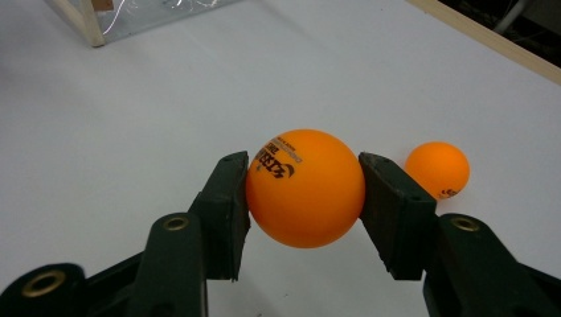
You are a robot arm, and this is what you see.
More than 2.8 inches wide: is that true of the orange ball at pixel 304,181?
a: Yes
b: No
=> b: No
